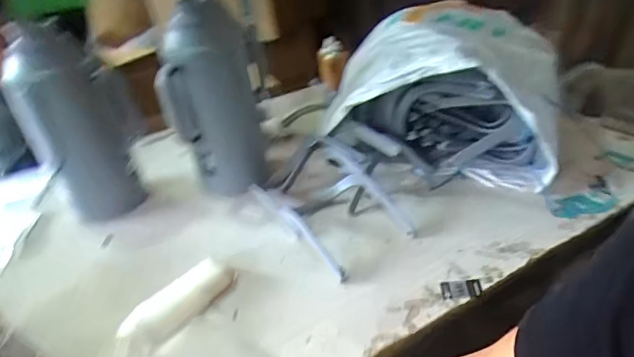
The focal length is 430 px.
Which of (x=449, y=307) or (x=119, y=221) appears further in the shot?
(x=119, y=221)

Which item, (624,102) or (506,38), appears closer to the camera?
(506,38)

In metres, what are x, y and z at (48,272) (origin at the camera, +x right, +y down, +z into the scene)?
(-0.442, 0.155, 0.733)

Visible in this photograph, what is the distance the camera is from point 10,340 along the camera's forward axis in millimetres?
524

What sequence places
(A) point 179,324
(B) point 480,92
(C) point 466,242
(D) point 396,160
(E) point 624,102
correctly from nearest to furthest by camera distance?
1. (A) point 179,324
2. (C) point 466,242
3. (B) point 480,92
4. (D) point 396,160
5. (E) point 624,102

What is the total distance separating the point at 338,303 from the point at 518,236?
0.297 m

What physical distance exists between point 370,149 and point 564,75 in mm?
996

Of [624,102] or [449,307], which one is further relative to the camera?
[624,102]

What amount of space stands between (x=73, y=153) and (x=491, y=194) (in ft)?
2.543

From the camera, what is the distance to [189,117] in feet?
2.677

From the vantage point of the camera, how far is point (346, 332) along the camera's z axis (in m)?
0.547

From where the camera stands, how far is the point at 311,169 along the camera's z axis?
2.956ft

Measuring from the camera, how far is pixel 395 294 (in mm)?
596

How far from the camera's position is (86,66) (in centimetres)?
80.8

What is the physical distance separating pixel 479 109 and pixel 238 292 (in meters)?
0.527

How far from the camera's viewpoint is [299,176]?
0.909 m

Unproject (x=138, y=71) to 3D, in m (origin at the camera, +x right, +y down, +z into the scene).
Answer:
(-0.538, -0.323, 1.325)

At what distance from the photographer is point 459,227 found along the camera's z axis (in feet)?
2.259

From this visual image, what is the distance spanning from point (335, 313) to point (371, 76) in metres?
0.471

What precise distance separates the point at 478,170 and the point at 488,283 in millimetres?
289

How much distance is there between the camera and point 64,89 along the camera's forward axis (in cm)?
79.4

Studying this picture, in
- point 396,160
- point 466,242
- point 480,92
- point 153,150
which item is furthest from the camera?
point 153,150

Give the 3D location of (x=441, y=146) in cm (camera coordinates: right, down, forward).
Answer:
(23.1, -5.9, 79.3)
